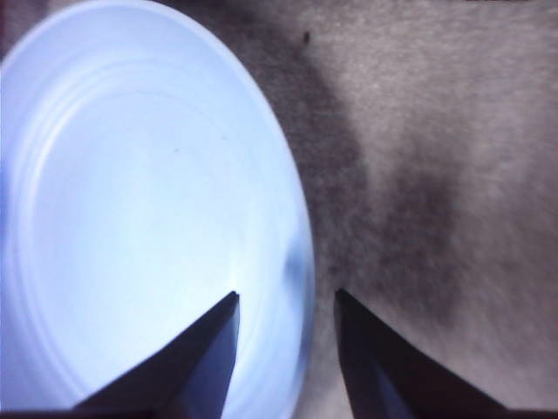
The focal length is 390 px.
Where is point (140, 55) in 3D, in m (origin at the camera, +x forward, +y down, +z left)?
(0.171, -0.066, 0.063)

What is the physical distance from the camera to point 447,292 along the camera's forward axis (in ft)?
0.388

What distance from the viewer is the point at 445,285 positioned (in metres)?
0.119

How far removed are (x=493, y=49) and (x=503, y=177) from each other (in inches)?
1.42

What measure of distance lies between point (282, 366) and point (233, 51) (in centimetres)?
11.8

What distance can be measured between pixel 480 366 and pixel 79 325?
0.174 meters

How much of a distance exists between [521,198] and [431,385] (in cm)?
6.4

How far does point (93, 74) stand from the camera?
0.182 m

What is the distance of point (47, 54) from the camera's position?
17.3 centimetres

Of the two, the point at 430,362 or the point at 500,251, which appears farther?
the point at 500,251

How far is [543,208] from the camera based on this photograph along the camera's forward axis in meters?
0.107

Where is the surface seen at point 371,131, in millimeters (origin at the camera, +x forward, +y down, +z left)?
(127, -25, -28)

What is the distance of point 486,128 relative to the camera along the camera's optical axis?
0.113 meters

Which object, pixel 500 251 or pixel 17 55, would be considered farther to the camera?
pixel 17 55

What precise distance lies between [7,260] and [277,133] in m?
0.167

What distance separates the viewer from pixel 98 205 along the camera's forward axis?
18.6 centimetres

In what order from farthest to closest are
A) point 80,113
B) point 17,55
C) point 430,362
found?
1. point 80,113
2. point 17,55
3. point 430,362

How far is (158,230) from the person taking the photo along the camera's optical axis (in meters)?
0.169

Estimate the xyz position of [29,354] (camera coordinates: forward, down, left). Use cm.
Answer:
(19.6, 7.2, 12.7)

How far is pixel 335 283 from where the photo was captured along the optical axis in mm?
134

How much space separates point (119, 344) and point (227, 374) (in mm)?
98

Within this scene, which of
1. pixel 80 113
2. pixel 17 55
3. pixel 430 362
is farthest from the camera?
pixel 80 113
